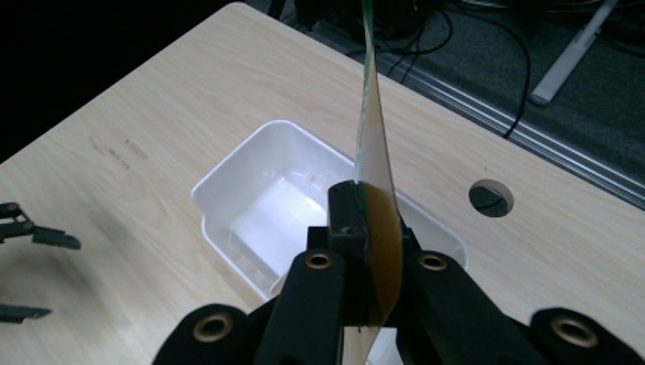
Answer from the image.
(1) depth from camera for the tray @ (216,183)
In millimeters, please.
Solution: 332
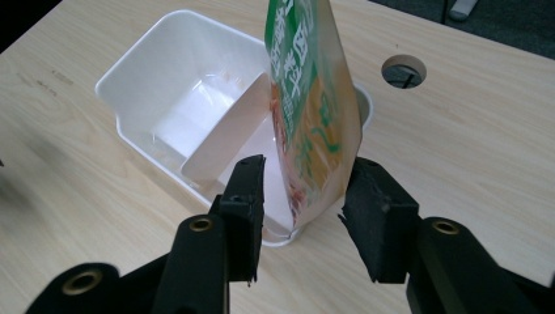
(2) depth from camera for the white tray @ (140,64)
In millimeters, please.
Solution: 291
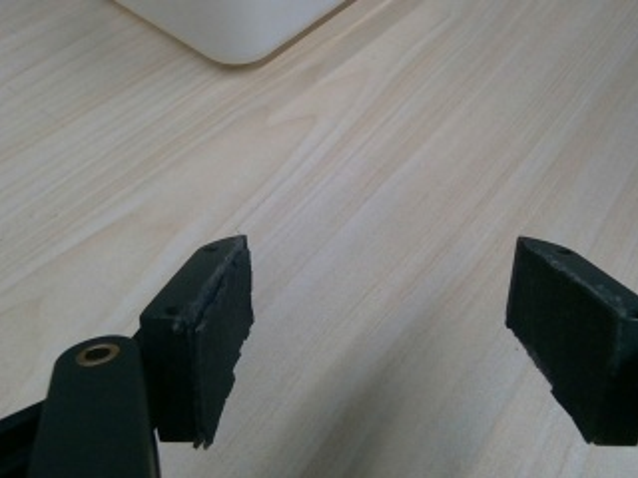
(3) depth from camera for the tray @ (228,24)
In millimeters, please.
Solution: 195
